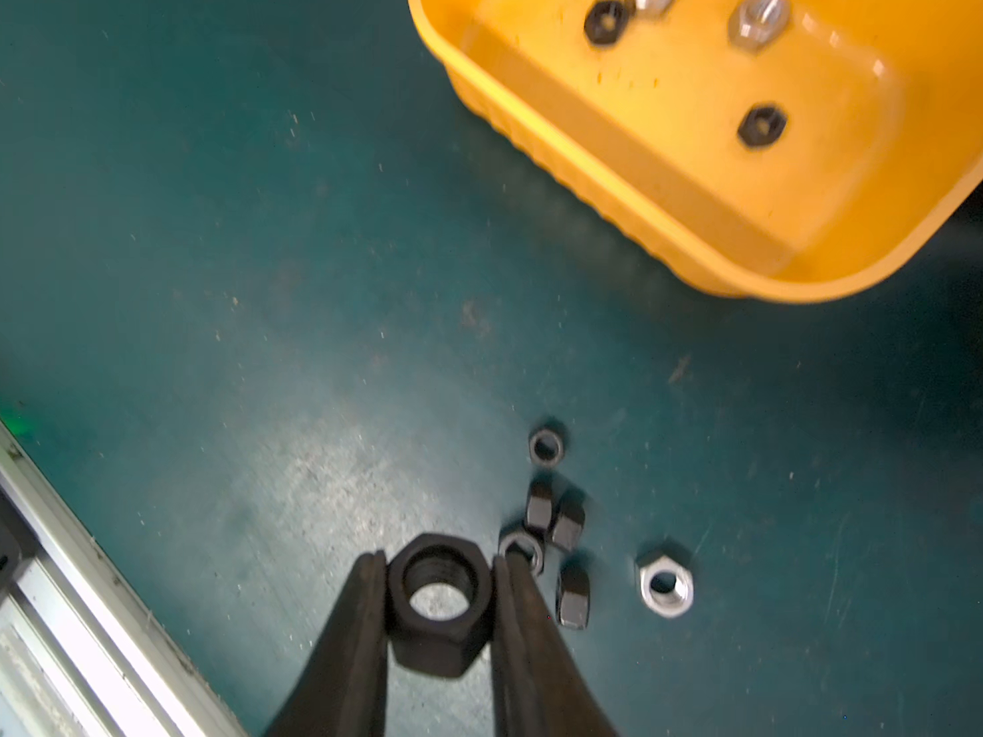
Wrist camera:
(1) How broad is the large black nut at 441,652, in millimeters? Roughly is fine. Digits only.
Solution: 18
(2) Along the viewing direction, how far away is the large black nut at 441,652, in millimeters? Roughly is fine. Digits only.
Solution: 79
